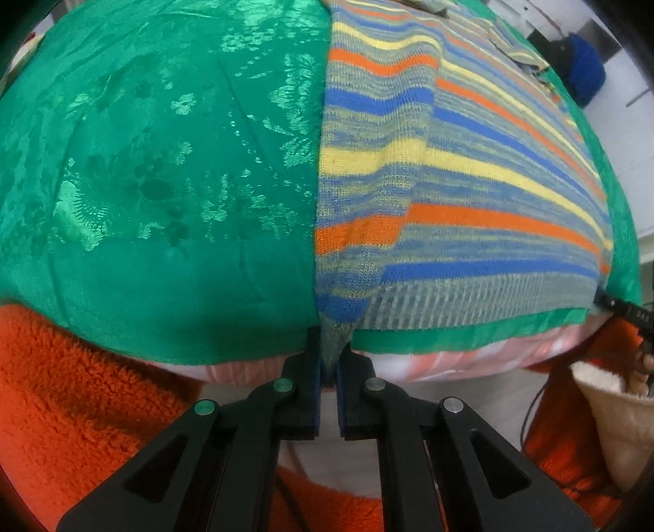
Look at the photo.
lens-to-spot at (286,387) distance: 3.0 in
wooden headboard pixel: not in view
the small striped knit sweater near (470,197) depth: 3.9 in
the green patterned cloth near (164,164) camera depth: 3.2 in
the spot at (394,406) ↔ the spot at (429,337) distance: 2.2 in
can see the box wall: 0
